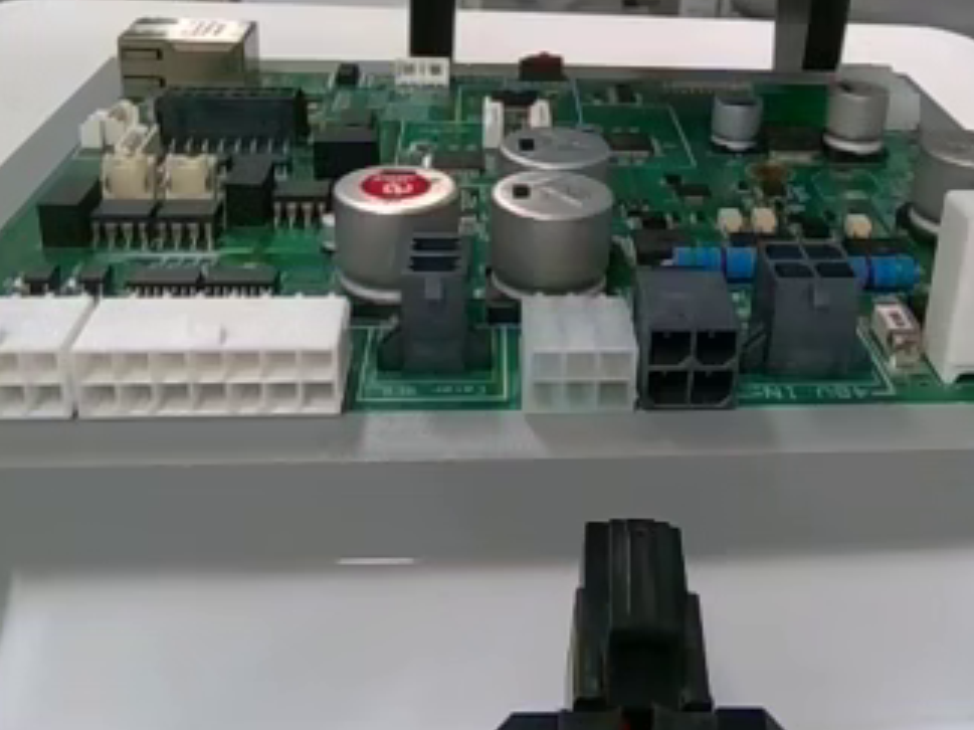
Which of the two, the black plug located at x=634, y=610 or the black connector located at x=698, y=333, is further from the camera?
Answer: The black connector is more distant.
Width of the black connector located at x=698, y=333 greater than 30 mm?
Answer: nope
How long is the black connector located at x=698, y=333 in actual size? No need to be exact.
Answer: Somewhere around 19 mm.
